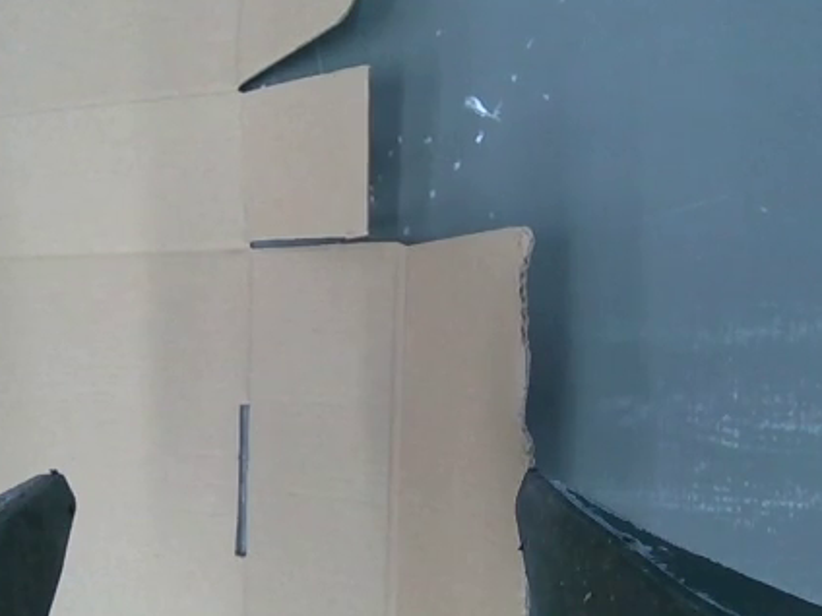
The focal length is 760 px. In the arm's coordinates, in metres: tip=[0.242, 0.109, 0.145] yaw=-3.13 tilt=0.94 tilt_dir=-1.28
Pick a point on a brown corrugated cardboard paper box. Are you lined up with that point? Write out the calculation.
Brown corrugated cardboard paper box: pixel (16, 184)
Where the gripper would land, going straight down: (417, 450)
Gap right in the image ≈ -0.178 m
Gap up in the image ≈ 0.109 m
Image right, in the arm's axes = (cos(yaw), sin(yaw)) = (cos(-3.13), sin(-3.13)) = (-1.000, -0.012)
Image up, in the arm's axes = (-sin(yaw), cos(yaw)) = (0.012, -1.000)
Move = gap right × image right + gap up × image up = -0.178 × (-1.000, -0.012) + 0.109 × (0.012, -1.000) = (0.179, -0.107) m
Target = tip + move = (0.242, 0.109) + (0.179, -0.107) = (0.421, 0.002) m
Length of the move = √(0.179² + (-0.107)²) = 0.209 m
Lined up (within 0.02 m)? 0.209 ≥ 0.02, so no
